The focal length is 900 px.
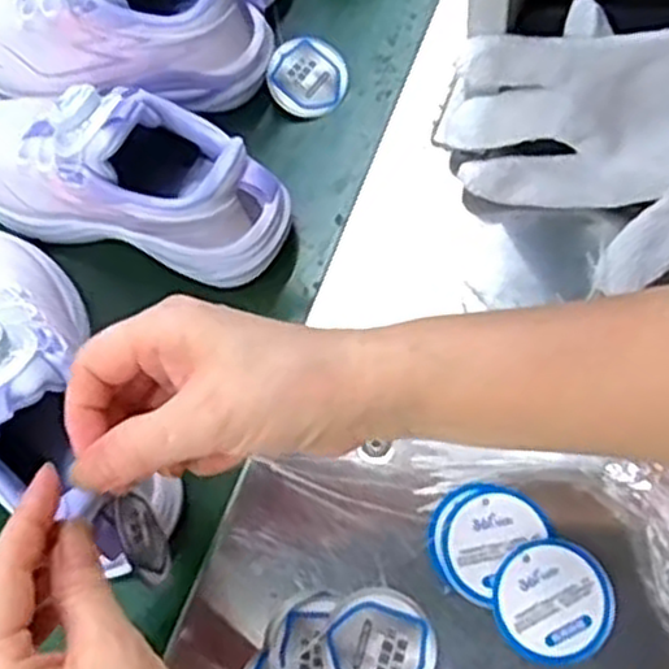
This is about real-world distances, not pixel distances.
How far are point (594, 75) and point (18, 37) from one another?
1.098 feet

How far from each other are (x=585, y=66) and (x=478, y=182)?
8.0 cm

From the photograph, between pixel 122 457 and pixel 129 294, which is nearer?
pixel 122 457

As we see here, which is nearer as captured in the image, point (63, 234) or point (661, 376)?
point (661, 376)

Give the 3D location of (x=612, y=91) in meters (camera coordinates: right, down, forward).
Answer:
(0.137, -0.120, 0.436)

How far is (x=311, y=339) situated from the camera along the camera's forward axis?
0.335 metres

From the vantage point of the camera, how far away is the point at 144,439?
328 mm

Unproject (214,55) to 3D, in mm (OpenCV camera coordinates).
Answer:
(-70, -165, 514)

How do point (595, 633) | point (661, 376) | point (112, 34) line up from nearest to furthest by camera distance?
point (661, 376) < point (595, 633) < point (112, 34)

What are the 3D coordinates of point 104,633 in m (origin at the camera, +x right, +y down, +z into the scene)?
(-0.077, 0.098, 0.308)

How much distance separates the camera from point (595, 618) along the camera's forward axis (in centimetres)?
40.0

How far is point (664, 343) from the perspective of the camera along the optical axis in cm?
33.0

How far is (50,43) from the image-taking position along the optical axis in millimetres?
519

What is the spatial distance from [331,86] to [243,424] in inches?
11.51

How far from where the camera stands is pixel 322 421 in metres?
0.326

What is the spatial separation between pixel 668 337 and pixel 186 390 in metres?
0.176

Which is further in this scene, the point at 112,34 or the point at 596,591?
the point at 112,34

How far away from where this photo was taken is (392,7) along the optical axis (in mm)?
576

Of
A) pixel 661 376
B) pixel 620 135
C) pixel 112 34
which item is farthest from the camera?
pixel 112 34

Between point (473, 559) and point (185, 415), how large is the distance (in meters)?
0.162

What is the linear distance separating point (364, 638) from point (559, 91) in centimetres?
27.2

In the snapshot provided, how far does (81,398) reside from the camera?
350mm

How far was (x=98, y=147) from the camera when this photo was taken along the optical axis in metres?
0.435
